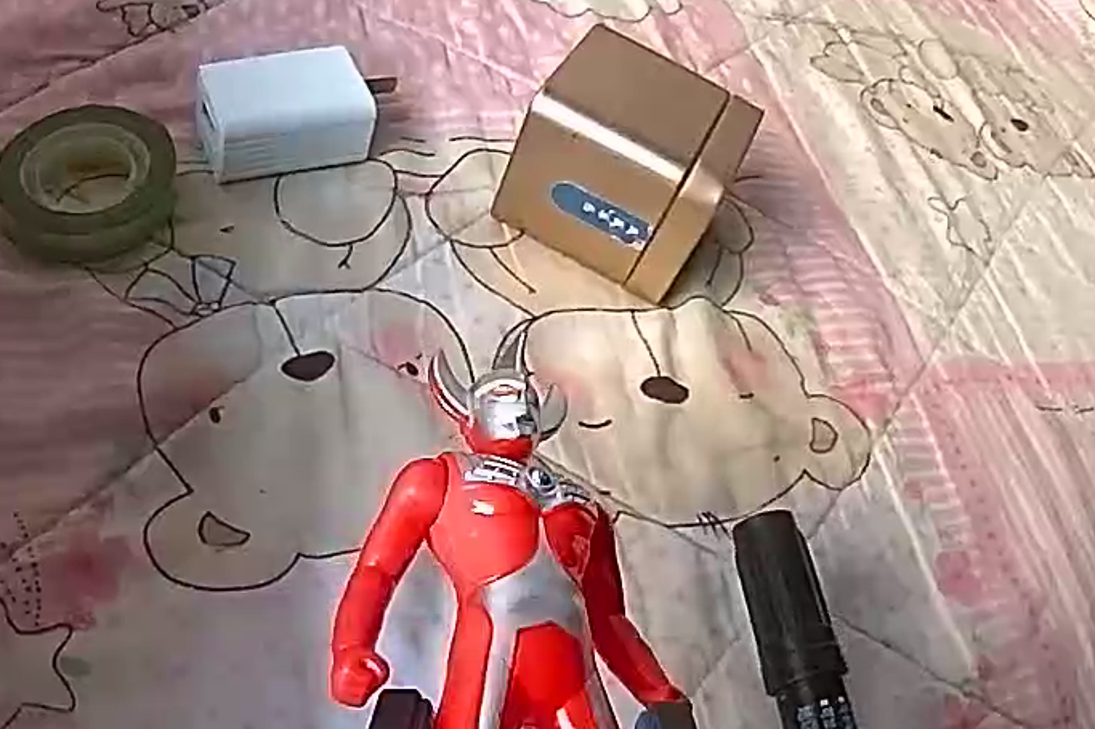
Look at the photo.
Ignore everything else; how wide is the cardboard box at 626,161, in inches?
2.0 inches

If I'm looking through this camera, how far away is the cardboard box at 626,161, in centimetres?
22.7 centimetres

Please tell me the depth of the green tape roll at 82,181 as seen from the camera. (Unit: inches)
8.9 inches

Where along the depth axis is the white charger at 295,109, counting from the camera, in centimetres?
23.7 centimetres

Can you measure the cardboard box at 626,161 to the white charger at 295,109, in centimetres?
8.6 centimetres

